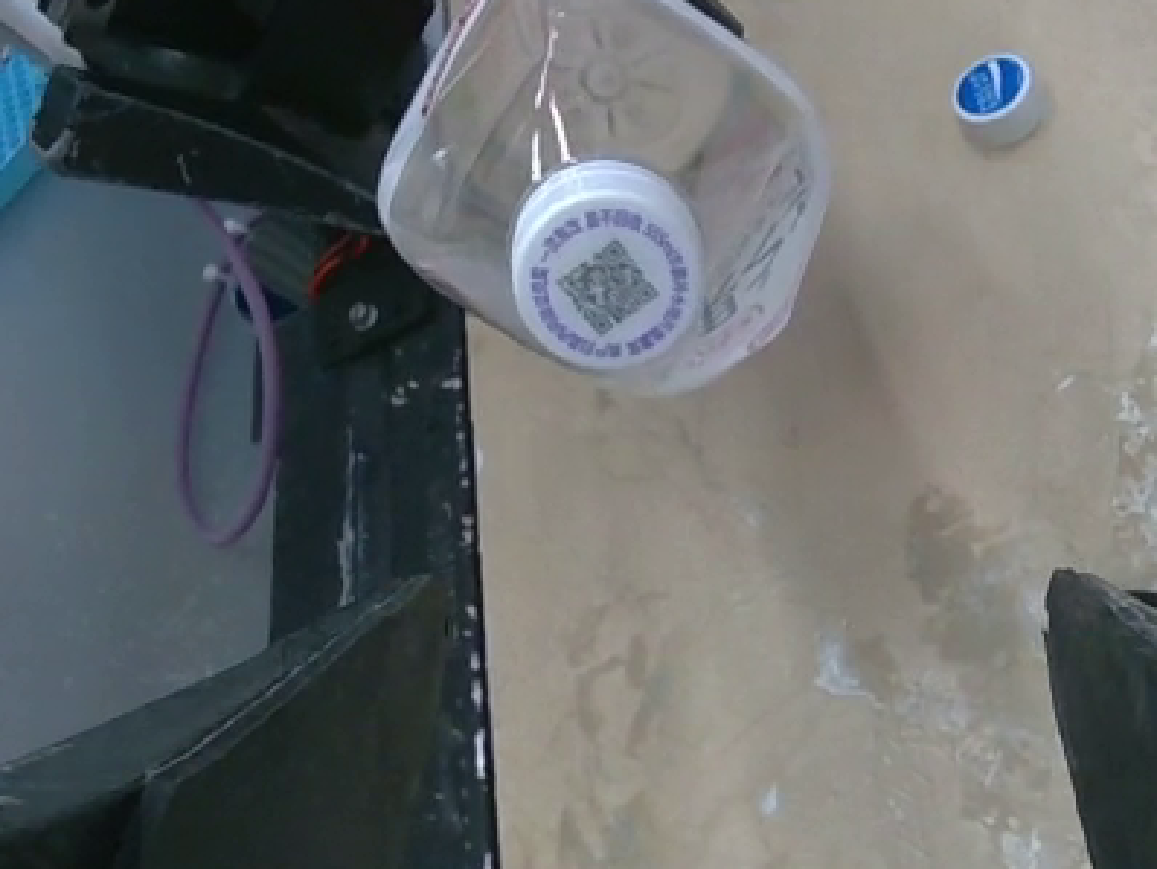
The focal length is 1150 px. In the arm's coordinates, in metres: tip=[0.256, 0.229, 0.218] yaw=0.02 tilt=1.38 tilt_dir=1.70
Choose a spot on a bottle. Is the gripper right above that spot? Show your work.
Bottle: pixel (606, 181)
Spot straight below the gripper: (1105, 828)
Gap right in the picture ≈ -0.014 m
Gap up in the picture ≈ 0.062 m
Picture right, in the arm's axes = (cos(yaw), sin(yaw)) = (cos(0.02), sin(0.02)) = (1.000, 0.020)
Picture up, in the arm's axes = (-sin(yaw), cos(yaw)) = (-0.020, 1.000)
Move = gap right * picture right + gap up * picture up = -0.014 * (1.000, 0.020) + 0.062 * (-0.020, 1.000) = (-0.015, 0.062) m
Target = tip + move = (0.256, 0.229) + (-0.015, 0.062) = (0.241, 0.291) m
Length of the move = sqrt((-0.015)^2 + 0.062^2) = 0.064 m
Lined up (within 0.02 m)? 0.064 >= 0.02, so no
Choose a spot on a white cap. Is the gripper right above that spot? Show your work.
White cap: pixel (606, 239)
Spot straight below the gripper: (1105, 828)
Gap right in the picture ≈ -0.016 m
Gap up in the picture ≈ 0.054 m
Picture right, in the arm's axes = (cos(yaw), sin(yaw)) = (cos(0.02), sin(0.02)) = (1.000, 0.020)
Picture up, in the arm's axes = (-sin(yaw), cos(yaw)) = (-0.020, 1.000)
Move = gap right * picture right + gap up * picture up = -0.016 * (1.000, 0.020) + 0.054 * (-0.020, 1.000) = (-0.017, 0.054) m
Target = tip + move = (0.256, 0.229) + (-0.017, 0.054) = (0.239, 0.283) m
Length of the move = sqrt((-0.017)^2 + 0.054^2) = 0.057 m
Lined up (within 0.02 m)? 0.057 >= 0.02, so no
